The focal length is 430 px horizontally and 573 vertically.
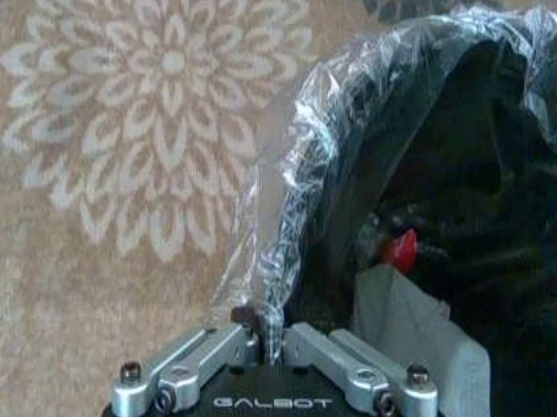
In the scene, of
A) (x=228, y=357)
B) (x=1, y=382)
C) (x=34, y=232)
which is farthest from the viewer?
(x=34, y=232)

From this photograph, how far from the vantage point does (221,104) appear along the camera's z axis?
564 millimetres

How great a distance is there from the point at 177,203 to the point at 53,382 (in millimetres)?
194

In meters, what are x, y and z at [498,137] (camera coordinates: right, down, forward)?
(0.110, -0.028, 0.224)

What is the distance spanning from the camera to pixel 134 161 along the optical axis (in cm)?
51.1

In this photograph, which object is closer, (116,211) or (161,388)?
(161,388)

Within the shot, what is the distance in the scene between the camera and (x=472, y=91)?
209mm

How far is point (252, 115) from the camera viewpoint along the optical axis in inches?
22.42

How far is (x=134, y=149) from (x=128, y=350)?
7.31 inches

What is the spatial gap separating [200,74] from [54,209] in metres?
0.231

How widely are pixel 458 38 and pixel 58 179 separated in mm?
450

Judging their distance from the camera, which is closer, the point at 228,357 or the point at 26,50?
the point at 228,357

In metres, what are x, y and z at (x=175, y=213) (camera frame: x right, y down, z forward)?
(-0.124, 0.003, 0.500)

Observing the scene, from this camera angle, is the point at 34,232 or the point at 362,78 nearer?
the point at 362,78

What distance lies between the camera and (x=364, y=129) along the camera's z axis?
0.192m

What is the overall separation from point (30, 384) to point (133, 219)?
0.165 meters

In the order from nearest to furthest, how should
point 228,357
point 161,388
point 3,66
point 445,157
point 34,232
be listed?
1. point 161,388
2. point 228,357
3. point 445,157
4. point 34,232
5. point 3,66

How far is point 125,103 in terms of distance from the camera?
21.06 inches

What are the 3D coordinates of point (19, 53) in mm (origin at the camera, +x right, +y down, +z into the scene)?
(-346, -155, 525)

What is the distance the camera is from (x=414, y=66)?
0.190 metres

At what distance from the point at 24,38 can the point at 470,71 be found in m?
0.560

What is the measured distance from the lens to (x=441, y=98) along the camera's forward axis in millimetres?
212

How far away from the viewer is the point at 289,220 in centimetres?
16.2
